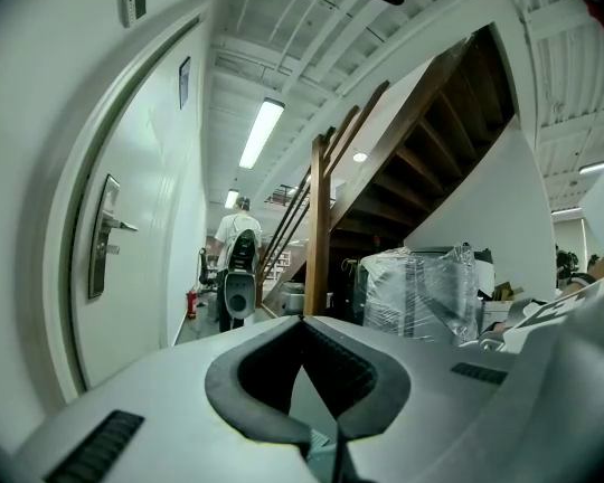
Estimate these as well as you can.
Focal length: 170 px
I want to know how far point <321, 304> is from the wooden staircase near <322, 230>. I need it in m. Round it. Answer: 0.8 m
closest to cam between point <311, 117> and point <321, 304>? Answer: Point <321, 304>
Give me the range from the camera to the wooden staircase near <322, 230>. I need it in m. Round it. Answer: 1.9 m
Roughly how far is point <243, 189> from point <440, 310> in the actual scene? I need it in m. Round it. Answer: 4.8 m
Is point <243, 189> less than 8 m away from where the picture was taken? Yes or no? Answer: Yes
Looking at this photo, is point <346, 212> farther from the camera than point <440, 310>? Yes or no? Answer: Yes
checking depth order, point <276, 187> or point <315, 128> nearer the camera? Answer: Point <315, 128>
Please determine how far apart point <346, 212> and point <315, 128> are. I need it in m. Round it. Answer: 1.2 m
